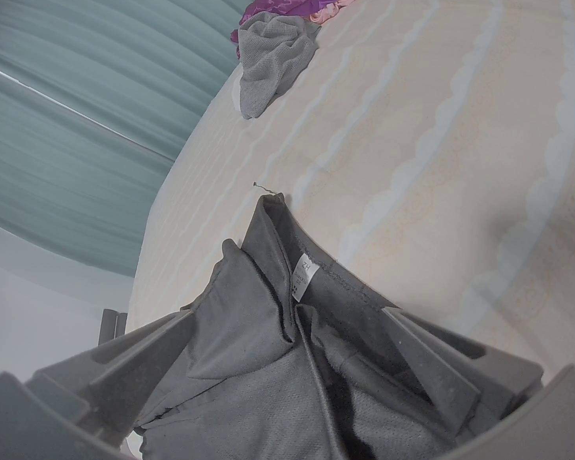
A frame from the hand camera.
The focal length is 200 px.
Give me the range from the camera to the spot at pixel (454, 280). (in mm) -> Roughly 83 mm.
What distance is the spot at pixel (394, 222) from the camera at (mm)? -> Roughly 116 mm.
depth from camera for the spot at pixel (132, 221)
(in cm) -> Looks like 167.2 cm.
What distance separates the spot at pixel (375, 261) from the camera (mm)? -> The camera is 118 mm from the spot at pixel (375, 261).
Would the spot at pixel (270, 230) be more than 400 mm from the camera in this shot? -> No.
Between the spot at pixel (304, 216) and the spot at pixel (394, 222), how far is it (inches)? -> About 3.0 in, straight-line.
